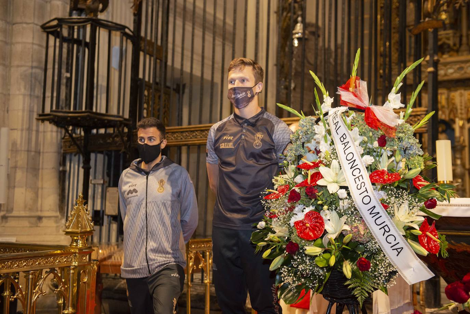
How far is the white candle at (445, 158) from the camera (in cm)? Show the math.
Opposite edges: (443, 139), (445, 183)
True size ≈ 36.7 cm
Size in the image = √((445 − 443)² + (183 − 139)²) = 44 px
Focal length ≈ 490 px
Depth = focal length × true size ÷ size in the image = 490 × 36.7 ÷ 44 = 408.7 cm
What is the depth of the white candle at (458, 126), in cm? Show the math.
Opposite edges: (458, 117), (458, 137)
True size ≈ 32.8 cm
Size in the image = 137 − 117 = 20 px
Depth = focal length × true size ÷ size in the image = 490 × 32.8 ÷ 20 = 803.6 cm
